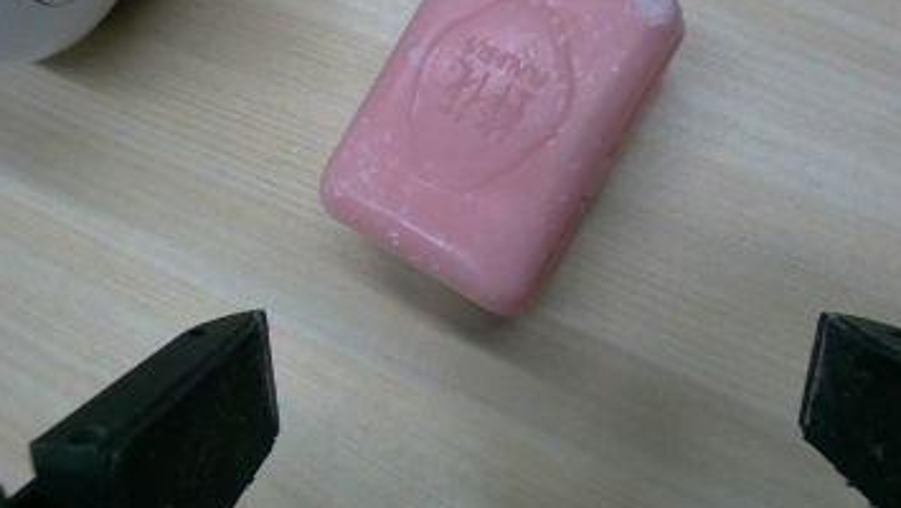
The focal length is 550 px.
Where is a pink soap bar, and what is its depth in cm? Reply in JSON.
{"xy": [521, 72], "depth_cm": 11.4}
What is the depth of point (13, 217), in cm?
16.5
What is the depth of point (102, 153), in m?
0.162
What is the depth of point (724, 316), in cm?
13.5
